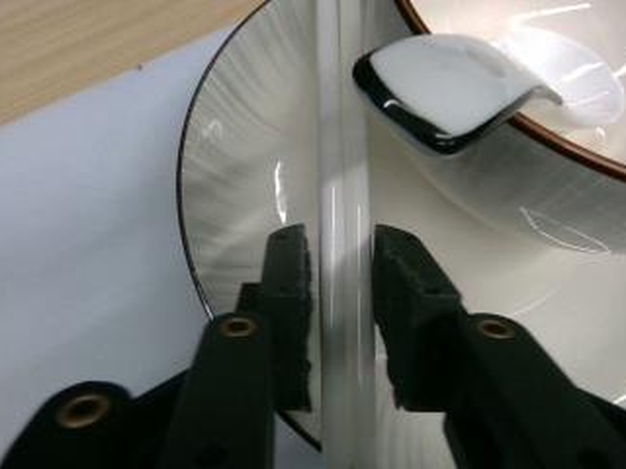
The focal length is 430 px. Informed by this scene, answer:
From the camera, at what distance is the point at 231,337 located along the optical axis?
65 mm

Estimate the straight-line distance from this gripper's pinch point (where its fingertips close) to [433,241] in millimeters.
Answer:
41

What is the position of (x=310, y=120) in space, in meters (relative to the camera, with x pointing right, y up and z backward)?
(-0.001, 0.040, -0.148)

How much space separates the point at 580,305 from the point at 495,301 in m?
0.03

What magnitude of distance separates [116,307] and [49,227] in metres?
0.04

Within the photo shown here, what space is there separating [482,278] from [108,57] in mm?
179

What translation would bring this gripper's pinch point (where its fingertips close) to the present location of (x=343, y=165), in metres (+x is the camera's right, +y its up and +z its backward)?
(0.000, 0.024, 0.015)

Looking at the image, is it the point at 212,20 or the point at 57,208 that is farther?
the point at 212,20

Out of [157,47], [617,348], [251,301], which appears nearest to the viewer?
[251,301]

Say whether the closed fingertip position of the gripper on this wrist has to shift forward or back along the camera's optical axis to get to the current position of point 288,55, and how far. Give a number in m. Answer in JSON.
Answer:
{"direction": "forward", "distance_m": 0.029}

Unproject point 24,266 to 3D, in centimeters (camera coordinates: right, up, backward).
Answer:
(-9.2, -1.0, -13.3)

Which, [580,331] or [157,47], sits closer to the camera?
[580,331]

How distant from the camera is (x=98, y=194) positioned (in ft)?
0.47

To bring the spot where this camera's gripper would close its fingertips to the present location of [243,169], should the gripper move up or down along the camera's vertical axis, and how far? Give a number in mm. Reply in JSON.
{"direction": "up", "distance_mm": 28}

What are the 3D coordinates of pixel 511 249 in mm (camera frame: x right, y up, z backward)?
(65, -5, -140)

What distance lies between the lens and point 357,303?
0.296 feet

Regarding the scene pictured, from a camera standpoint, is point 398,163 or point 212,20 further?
point 212,20

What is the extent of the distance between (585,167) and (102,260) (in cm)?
13.1

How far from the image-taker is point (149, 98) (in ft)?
0.52

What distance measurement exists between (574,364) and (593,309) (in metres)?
0.02

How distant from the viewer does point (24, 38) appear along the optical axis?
7.32 inches

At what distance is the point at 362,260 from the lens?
0.09 m

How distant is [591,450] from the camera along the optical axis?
4.5 cm

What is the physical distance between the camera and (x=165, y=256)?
0.14m

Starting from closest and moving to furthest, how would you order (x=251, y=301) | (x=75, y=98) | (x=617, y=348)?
1. (x=251, y=301)
2. (x=617, y=348)
3. (x=75, y=98)

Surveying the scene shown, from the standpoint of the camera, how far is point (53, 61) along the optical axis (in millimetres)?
183

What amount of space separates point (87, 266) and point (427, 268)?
10.8 cm
